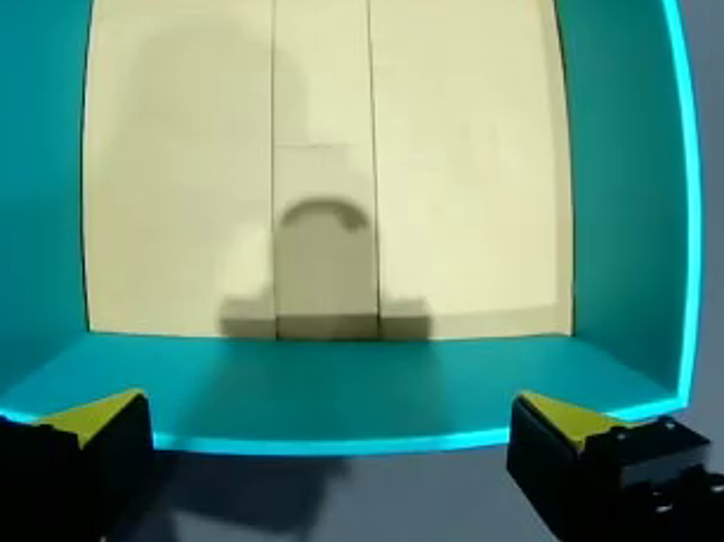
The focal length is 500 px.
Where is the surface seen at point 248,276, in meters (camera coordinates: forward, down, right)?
(0.332, 0.005, -0.076)

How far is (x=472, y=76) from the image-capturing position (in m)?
0.33

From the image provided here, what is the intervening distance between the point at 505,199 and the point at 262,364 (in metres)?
0.20

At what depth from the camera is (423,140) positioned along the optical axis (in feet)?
1.08

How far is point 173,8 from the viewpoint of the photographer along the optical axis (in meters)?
0.31

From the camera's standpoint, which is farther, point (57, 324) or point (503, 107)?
point (503, 107)

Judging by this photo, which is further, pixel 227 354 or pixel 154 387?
pixel 227 354

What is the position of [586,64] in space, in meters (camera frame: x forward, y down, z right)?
(0.294, -0.137, 0.154)

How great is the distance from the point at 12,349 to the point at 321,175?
226 mm

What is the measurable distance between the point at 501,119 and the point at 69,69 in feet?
1.01

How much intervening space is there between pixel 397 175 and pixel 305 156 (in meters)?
0.06

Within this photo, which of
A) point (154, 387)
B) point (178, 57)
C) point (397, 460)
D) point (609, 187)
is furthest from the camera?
point (397, 460)

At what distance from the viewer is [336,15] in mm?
314

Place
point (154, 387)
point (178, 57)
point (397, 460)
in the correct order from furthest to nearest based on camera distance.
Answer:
point (397, 460), point (178, 57), point (154, 387)

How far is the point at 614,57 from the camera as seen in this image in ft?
0.84

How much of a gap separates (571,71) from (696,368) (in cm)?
28.0

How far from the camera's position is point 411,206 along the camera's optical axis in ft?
1.09

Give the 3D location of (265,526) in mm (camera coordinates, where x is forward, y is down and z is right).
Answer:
(360, 208, -76)

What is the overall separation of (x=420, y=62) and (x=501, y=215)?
0.12m

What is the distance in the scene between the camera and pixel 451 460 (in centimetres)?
36.0

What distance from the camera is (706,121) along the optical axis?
34.2cm

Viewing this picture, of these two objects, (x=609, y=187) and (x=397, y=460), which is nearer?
(x=609, y=187)

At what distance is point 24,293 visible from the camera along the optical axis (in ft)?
0.81
